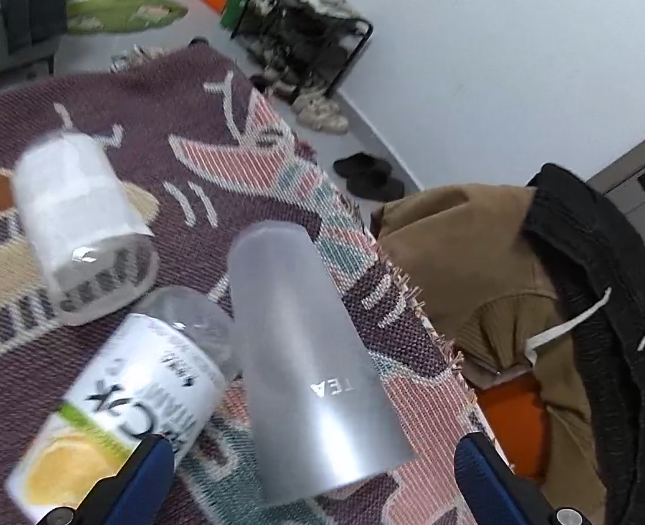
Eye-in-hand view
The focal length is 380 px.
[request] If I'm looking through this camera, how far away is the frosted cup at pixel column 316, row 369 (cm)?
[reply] 17.4
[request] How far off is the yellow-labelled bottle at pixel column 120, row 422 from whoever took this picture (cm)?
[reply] 12.5
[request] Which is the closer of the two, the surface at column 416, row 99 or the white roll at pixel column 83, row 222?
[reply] white roll at pixel column 83, row 222
